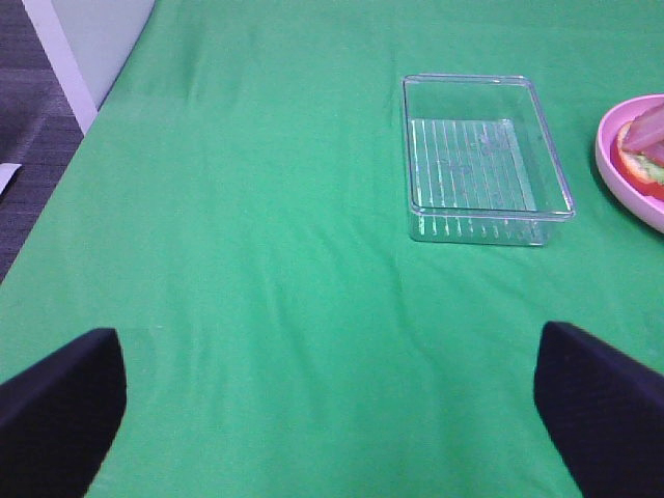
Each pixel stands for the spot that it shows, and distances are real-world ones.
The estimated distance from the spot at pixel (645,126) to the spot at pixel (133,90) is 53.9 centimetres.
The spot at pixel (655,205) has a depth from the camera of 44.3 centimetres.
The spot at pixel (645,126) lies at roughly 48.3 centimetres from the camera.
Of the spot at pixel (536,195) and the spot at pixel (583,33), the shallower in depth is the spot at pixel (536,195).
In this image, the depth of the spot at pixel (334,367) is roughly 38.1 centimetres.
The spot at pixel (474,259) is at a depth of 44.6 centimetres.
